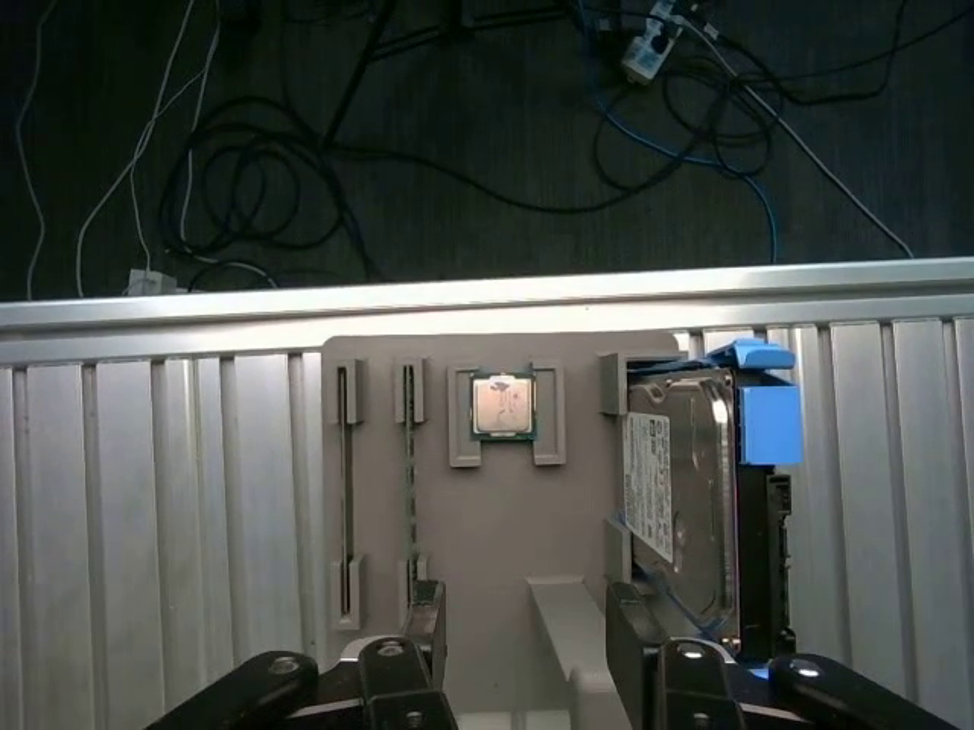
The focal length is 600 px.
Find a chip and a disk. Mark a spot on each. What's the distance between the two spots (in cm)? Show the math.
Chip: at (502, 405), depth ≈ 33.5 cm
Disk: at (681, 502), depth ≈ 24.1 cm
Offset across the image ≈ 7.7 cm
Depth offset = 33.5 - 24.1 = 9.4 cm
Distance = sqrt(offset across the image^2 + depth offset^2) = sqrt(7.7^2 + 9.4^2) = 12.2 cm
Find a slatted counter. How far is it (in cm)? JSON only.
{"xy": [152, 517], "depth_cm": 34.4}
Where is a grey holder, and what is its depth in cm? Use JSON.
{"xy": [457, 548], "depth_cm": 34.3}
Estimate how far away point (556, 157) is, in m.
1.196
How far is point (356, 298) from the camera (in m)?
0.353
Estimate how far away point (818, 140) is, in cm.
121.6
